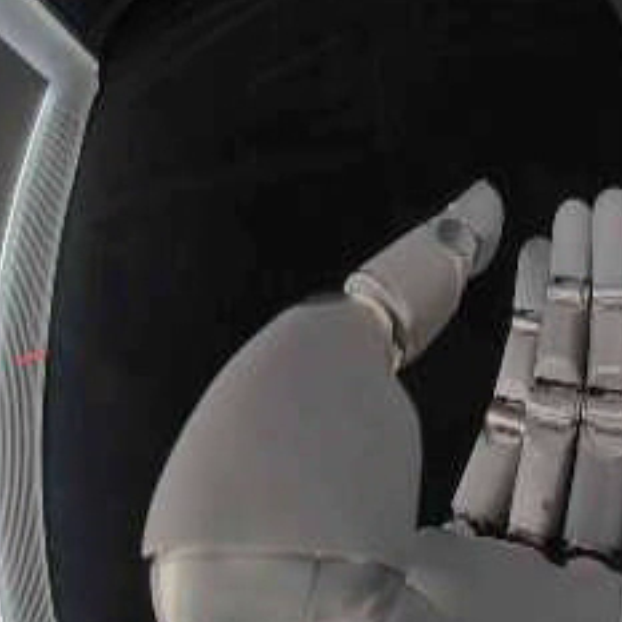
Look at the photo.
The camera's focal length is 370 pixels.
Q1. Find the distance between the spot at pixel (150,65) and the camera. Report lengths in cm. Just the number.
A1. 133.0

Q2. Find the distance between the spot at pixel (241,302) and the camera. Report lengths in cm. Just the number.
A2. 83.0

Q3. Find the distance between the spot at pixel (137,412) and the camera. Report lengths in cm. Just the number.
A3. 93.9

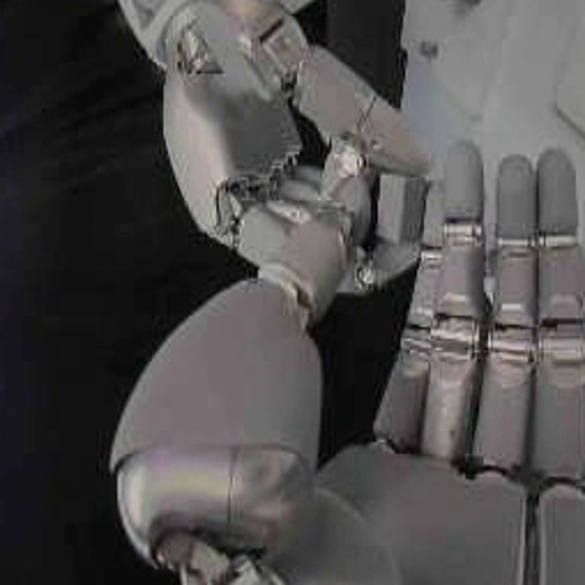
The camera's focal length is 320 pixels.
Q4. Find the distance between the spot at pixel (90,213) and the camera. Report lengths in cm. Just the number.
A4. 99.5

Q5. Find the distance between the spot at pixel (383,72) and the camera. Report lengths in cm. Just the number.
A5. 40.7

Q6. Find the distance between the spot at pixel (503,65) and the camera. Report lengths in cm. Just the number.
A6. 17.5

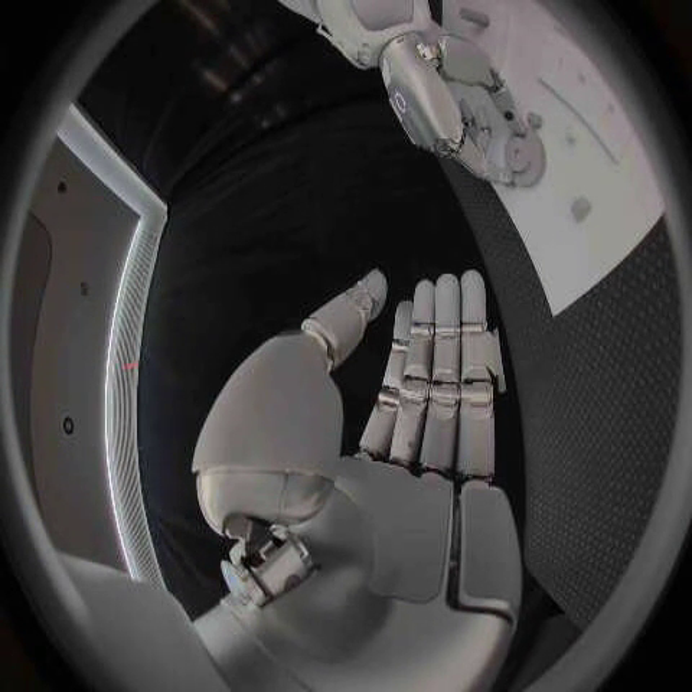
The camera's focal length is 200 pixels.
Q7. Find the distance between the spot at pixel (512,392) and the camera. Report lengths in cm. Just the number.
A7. 25.8

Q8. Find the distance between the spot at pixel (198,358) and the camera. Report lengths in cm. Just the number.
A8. 75.7

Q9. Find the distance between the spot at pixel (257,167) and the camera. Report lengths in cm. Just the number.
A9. 93.9

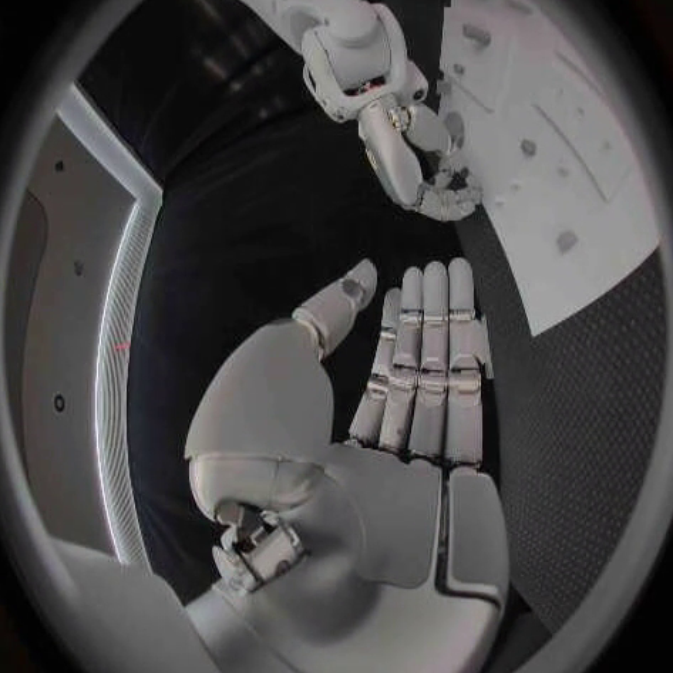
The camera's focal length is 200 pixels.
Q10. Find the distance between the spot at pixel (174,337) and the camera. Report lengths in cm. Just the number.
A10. 79.2

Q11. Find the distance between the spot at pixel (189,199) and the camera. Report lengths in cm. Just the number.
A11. 100.2

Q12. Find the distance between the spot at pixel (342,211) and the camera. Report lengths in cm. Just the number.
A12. 75.0

